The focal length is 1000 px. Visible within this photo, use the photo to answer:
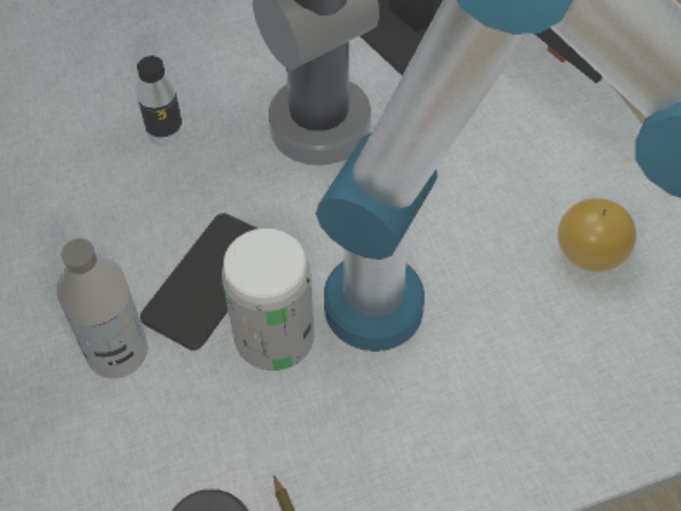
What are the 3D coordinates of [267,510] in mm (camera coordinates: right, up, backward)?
(-68, -235, -929)

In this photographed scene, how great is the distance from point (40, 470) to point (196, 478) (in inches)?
6.03

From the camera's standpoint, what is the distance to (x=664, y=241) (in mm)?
1091

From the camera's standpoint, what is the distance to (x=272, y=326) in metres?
0.927

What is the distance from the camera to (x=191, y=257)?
1.074 m

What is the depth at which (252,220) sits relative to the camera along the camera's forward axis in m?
1.110

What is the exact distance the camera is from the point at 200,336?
1.020 metres

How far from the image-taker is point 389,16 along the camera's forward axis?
127.1 centimetres

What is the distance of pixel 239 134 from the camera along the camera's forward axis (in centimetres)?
118.0

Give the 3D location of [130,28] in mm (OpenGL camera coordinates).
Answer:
(-276, 299, -1284)

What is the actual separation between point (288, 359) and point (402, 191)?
0.827 ft

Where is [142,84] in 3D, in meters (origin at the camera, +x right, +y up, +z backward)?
(-0.222, 0.193, -1.098)

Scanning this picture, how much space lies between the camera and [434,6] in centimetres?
128.0

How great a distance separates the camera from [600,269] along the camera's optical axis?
3.410 feet
